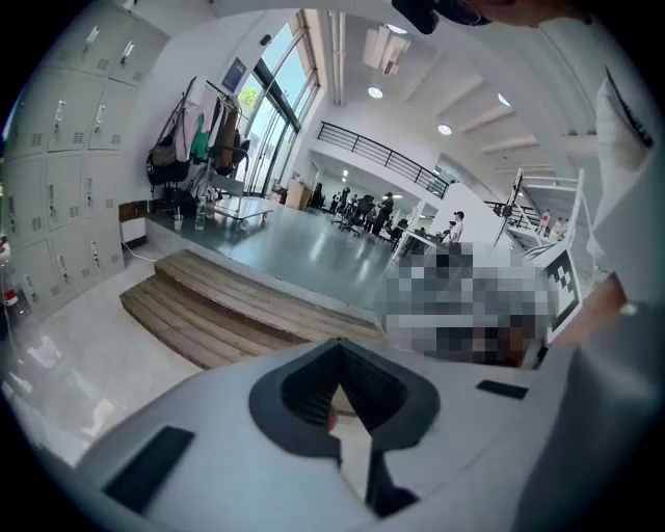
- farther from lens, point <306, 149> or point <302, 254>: point <306, 149>
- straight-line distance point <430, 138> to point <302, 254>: 7.87 m
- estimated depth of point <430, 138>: 5.17 m
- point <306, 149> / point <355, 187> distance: 2.61 m
